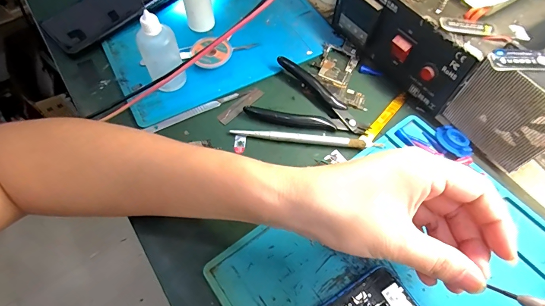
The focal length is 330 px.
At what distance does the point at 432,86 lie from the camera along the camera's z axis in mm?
307

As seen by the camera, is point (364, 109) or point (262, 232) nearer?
point (262, 232)

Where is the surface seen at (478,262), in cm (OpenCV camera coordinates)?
(12.5, 6.6, 19.7)

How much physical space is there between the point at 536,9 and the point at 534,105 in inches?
4.03

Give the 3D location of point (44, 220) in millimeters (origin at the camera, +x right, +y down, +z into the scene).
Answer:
(-669, 198, 956)

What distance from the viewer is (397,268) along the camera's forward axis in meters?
0.254

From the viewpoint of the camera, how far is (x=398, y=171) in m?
0.185

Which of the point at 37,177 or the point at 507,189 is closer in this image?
the point at 37,177

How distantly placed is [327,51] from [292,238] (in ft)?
0.717

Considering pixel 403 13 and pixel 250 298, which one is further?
pixel 403 13

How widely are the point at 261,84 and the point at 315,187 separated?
192mm

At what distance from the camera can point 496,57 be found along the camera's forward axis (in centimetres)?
24.3

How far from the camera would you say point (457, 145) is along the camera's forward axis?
302mm

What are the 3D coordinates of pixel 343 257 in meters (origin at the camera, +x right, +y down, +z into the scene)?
(0.057, 0.083, 0.260)

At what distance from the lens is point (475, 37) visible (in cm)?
26.4

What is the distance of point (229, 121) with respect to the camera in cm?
33.0

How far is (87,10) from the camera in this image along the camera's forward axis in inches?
16.30

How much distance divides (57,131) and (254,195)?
15.7 centimetres

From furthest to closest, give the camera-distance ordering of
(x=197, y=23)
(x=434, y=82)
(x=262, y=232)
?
(x=197, y=23)
(x=434, y=82)
(x=262, y=232)

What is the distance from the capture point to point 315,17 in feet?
1.309

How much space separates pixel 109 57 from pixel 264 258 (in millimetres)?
279

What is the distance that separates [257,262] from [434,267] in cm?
12.8

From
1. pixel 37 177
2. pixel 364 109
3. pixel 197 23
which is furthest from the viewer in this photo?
pixel 197 23
